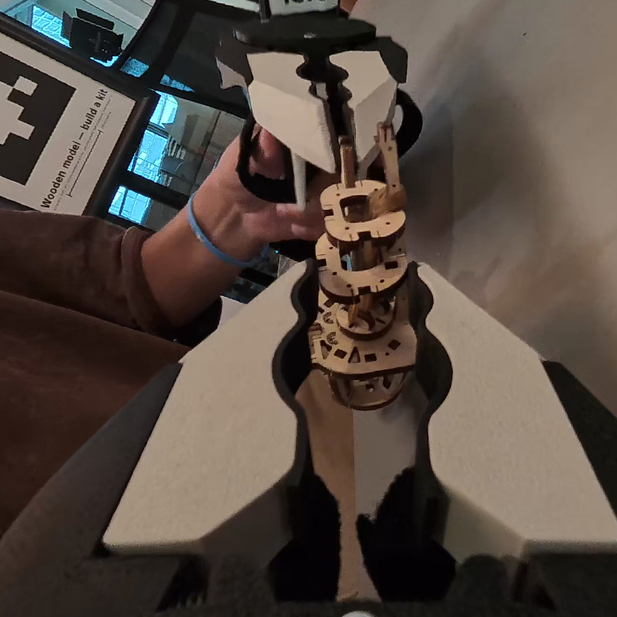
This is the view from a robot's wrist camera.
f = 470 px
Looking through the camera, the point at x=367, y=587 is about eighteen centimetres away.
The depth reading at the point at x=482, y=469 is seven centimetres.
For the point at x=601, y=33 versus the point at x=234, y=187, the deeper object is the point at x=234, y=187.
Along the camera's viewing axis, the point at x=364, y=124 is seventeen centimetres out.
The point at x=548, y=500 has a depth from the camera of six centimetres.
